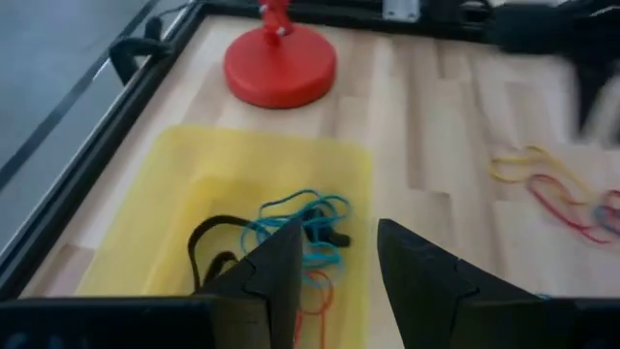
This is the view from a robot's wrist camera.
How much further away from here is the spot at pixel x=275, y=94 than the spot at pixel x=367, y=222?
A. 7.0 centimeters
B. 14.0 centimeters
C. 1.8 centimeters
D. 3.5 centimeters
A
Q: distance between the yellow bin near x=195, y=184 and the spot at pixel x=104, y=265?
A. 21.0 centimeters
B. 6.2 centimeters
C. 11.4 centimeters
C
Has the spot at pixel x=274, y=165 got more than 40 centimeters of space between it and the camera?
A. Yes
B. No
B
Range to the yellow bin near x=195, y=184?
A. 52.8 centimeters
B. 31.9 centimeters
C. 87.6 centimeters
B
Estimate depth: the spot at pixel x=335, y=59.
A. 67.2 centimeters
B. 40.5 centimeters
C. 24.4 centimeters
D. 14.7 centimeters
B
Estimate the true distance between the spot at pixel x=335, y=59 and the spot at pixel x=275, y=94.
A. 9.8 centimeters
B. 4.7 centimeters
A
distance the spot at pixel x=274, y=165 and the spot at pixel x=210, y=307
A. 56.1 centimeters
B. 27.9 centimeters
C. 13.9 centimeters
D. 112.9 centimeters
B
